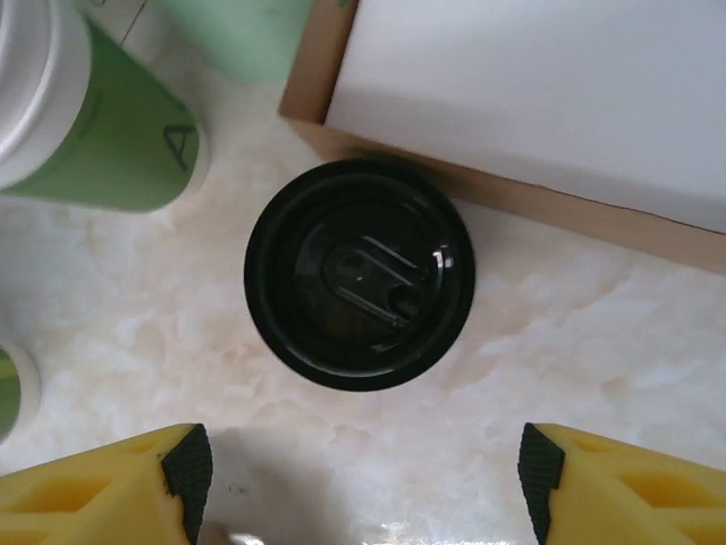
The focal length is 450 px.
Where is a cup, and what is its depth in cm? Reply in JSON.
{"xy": [96, 135], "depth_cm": 16.2}
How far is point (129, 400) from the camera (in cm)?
24.5
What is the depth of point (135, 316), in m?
0.25
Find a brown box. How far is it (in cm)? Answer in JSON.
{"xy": [636, 229], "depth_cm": 16.8}
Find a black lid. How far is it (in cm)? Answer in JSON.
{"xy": [361, 277], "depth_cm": 20.0}
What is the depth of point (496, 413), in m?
0.20
